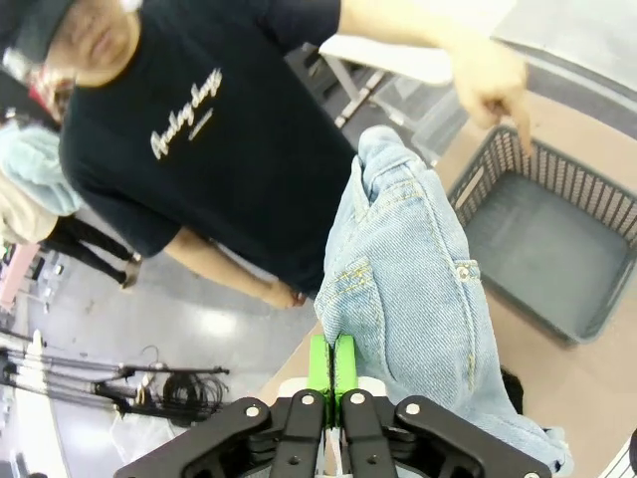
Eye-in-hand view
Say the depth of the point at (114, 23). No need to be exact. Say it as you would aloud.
thirty-five centimetres
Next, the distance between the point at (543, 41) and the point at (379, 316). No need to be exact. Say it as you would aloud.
two hundred one centimetres
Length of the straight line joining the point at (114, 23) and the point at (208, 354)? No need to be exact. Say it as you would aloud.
one hundred ninety-three centimetres
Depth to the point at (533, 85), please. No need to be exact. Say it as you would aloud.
one hundred fifty-one centimetres
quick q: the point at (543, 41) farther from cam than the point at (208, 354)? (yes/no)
no
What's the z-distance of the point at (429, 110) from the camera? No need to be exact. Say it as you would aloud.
one hundred seventy-five centimetres
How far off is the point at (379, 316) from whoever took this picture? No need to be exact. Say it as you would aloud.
fourteen centimetres
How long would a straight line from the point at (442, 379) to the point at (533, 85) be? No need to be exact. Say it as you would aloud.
one hundred ninety-four centimetres
